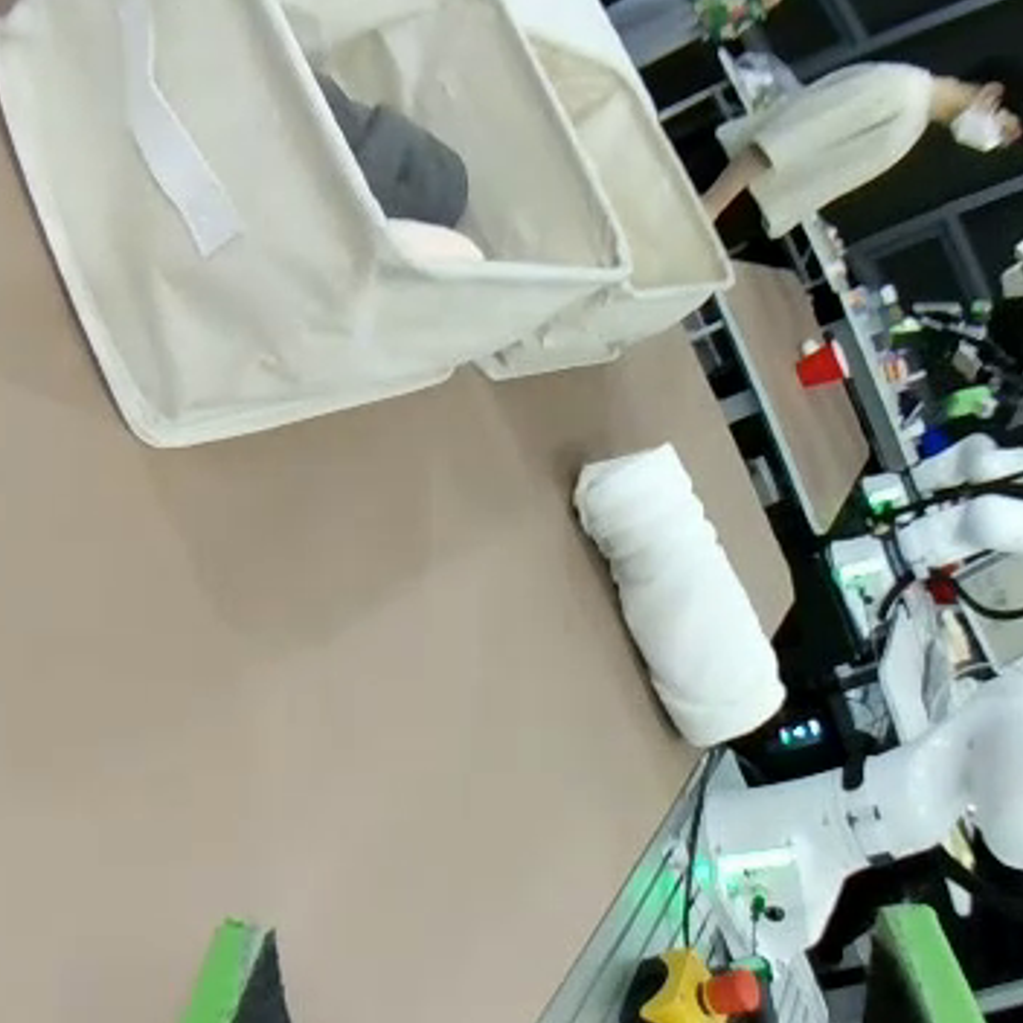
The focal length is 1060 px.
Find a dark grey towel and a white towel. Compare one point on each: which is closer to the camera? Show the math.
Dark grey towel: pixel (411, 170), depth: about 51.5 cm
White towel: pixel (690, 611), depth: about 71.0 cm
Compare the depths: 51.5 < 71.0
Closer to the camera: dark grey towel
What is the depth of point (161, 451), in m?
0.39
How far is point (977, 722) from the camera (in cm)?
98.6
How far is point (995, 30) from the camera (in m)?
3.46
